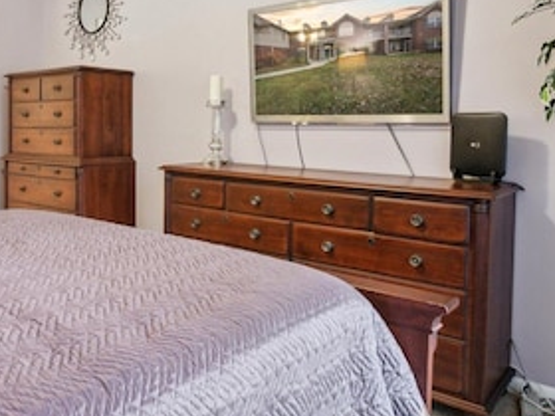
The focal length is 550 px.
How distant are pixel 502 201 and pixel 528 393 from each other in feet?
2.86

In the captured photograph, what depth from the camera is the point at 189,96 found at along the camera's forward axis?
11.7 feet

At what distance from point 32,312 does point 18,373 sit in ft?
0.80

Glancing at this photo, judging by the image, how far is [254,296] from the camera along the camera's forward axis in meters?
1.17

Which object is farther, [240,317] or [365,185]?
[365,185]

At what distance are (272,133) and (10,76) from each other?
2149 millimetres

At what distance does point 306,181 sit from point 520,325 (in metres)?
1.11

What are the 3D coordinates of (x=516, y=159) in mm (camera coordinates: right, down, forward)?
(1002, -231, 2621)

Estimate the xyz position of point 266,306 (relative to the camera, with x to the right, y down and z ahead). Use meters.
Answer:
(-0.03, 0.19, 1.14)

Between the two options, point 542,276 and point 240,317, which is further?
point 542,276

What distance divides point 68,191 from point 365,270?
2.09 m

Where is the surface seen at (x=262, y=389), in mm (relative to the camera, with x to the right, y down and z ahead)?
(-36, 302, 991)

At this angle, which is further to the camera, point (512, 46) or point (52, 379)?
point (512, 46)

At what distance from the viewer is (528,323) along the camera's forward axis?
2.71 metres

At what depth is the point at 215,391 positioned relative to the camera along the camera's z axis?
0.90 meters

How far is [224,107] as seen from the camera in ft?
11.2

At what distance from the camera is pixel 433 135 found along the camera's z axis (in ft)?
9.11

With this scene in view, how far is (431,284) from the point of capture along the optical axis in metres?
2.37

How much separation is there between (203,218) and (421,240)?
112 centimetres

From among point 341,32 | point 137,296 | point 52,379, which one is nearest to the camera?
point 52,379

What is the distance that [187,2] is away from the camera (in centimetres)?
347

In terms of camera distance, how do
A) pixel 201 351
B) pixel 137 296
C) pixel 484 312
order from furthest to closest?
pixel 484 312 → pixel 137 296 → pixel 201 351

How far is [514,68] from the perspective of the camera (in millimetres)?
2566
